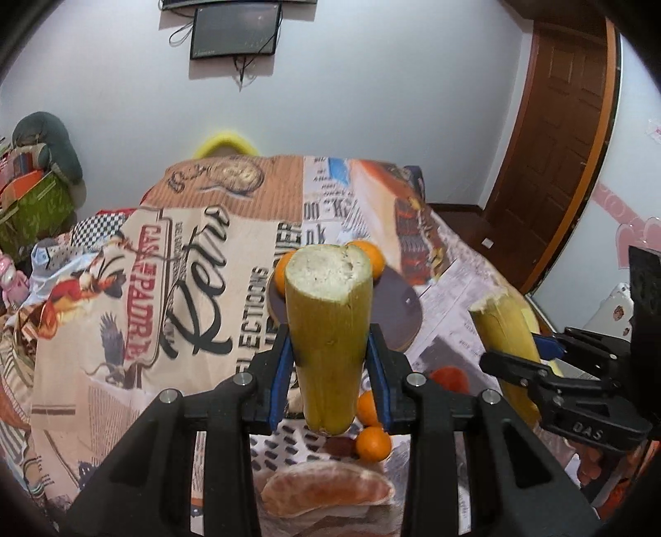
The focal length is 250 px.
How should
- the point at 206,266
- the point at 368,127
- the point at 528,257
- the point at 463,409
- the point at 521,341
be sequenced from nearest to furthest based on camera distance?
the point at 463,409 < the point at 521,341 < the point at 206,266 < the point at 368,127 < the point at 528,257

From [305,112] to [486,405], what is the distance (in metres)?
1.37

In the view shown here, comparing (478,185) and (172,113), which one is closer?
(172,113)

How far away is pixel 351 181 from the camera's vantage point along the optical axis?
560mm

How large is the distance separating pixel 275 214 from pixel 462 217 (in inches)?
77.90

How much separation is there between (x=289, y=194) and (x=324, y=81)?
951 mm

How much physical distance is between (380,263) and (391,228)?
147 mm

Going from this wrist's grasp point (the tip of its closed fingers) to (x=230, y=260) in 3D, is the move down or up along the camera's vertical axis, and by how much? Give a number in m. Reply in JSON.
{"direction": "up", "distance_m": 0.043}

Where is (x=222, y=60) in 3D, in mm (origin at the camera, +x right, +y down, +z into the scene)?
(-503, -956, 808)

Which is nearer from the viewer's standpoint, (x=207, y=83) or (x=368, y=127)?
(x=207, y=83)

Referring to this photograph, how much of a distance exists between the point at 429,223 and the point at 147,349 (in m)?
0.56

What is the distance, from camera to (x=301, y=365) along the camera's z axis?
0.10 m

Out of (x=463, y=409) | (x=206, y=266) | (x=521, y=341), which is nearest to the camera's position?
(x=463, y=409)

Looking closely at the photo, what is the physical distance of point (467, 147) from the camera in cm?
158.6

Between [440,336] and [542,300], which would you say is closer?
[440,336]

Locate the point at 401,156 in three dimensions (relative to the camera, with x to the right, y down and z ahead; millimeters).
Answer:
(457, -707, 1493)

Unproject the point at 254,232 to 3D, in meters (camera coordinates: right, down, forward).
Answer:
(-0.129, -0.057, 0.411)

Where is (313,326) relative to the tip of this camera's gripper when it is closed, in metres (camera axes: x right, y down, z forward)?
(-0.006, -0.014, -0.044)

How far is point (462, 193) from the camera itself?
6.261 ft

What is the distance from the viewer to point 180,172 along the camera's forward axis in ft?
1.48

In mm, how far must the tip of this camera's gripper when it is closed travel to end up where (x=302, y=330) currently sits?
42

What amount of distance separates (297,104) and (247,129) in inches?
11.15

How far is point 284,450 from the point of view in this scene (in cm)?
17.5

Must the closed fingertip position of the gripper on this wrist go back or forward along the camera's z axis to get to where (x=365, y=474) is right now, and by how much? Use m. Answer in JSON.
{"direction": "forward", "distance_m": 0.022}

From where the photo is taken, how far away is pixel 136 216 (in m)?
0.34

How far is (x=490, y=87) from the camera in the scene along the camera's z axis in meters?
1.26

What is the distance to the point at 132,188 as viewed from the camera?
102.2 cm
